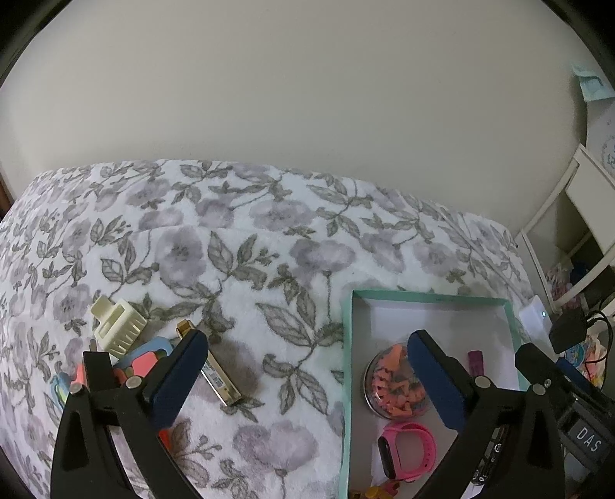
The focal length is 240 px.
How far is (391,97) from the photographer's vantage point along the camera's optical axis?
10.65 inches

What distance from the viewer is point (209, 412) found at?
0.146m

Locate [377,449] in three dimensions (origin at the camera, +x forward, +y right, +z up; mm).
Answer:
(139, 59, -165)

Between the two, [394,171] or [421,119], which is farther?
[394,171]

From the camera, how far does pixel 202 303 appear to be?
205 millimetres

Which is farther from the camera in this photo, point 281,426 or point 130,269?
point 130,269

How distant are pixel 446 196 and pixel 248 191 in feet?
1.086

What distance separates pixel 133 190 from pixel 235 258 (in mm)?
228

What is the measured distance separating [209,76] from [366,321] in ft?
1.267

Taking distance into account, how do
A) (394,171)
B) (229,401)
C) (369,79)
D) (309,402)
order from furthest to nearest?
(394,171) > (369,79) > (309,402) > (229,401)

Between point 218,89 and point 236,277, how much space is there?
280 millimetres

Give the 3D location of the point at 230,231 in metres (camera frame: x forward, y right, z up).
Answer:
(0.251, -0.084, 0.020)

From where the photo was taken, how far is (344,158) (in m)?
0.347

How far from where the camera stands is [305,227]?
281 millimetres

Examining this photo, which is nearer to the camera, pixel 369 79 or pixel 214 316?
pixel 214 316

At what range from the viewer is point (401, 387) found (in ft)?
0.510

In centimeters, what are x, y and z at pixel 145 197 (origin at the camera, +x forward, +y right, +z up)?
(28.3, -23.5, 7.9)

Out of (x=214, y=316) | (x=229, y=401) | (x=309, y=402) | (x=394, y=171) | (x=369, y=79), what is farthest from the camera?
(x=394, y=171)

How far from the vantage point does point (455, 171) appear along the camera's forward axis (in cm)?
33.2

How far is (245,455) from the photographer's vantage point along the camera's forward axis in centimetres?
12.8

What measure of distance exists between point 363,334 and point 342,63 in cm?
33.1

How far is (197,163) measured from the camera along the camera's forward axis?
339mm

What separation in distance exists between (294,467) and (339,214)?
283mm
